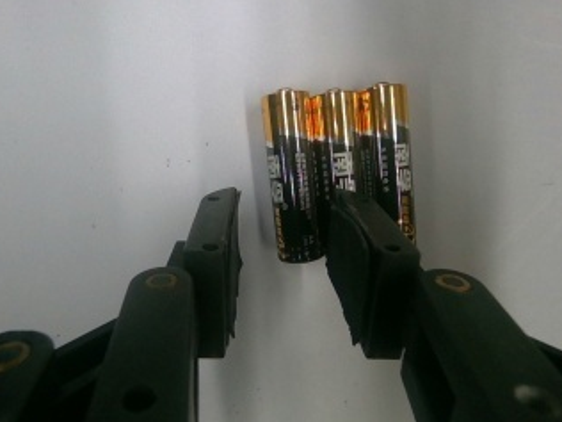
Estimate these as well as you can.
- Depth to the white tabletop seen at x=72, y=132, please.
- 11.2 centimeters
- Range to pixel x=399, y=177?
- 11.4 centimeters
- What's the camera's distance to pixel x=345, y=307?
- 8.8 centimeters
